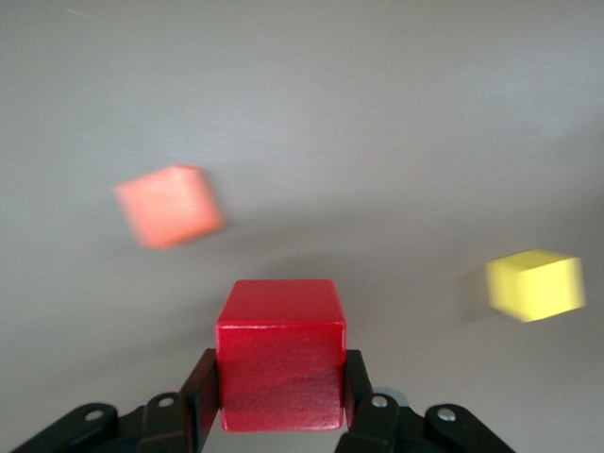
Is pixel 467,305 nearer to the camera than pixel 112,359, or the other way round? Pixel 112,359.
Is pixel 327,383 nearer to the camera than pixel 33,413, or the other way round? Pixel 327,383.
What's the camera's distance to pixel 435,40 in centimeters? 33.1 cm.
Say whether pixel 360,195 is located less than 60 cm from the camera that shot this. Yes.
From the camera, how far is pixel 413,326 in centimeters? 36.6 cm.
